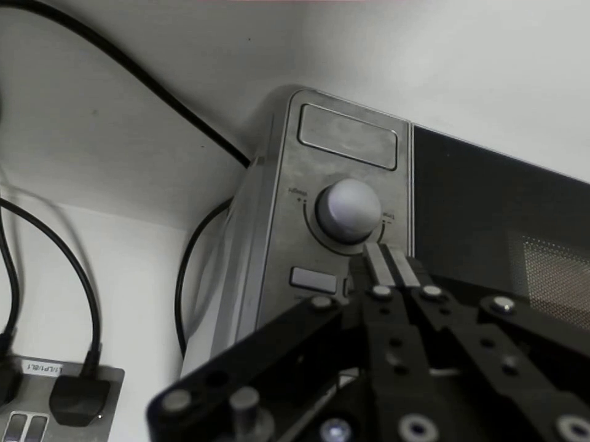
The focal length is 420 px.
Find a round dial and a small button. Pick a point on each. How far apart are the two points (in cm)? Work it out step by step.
Round dial: at (350, 210), depth ~ 20.3 cm
Small button: at (313, 280), depth ~ 19.4 cm
Offset across the image ~ 3.7 cm
Depth offset = 20.3 - 19.4 = 0.9 cm
Distance = sqrt(offset across the image**2 + depth offset**2) = sqrt(3.7**2 + 0.9**2) = 3.8 cm
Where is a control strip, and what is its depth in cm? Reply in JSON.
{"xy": [297, 236], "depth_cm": 20.1}
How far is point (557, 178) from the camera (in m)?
0.285
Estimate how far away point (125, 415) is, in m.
0.420
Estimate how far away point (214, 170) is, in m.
0.360
